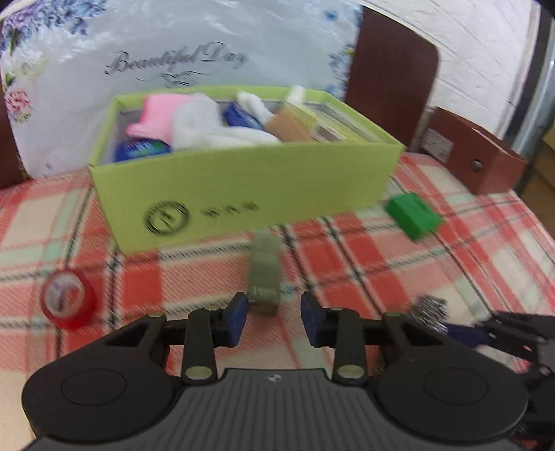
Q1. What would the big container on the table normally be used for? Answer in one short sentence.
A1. It is used for storing and carrying loose items.

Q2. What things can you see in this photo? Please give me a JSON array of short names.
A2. ["yellow-green bin full of items", "round red object", "grey-green upright object", "small green box", "brown box", "patterned tablecloth", "dark wooden chair", "black gripper"]

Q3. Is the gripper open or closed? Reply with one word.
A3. Open

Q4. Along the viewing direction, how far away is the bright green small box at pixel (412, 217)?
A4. 27.0 cm

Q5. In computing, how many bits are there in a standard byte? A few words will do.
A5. Eight bits

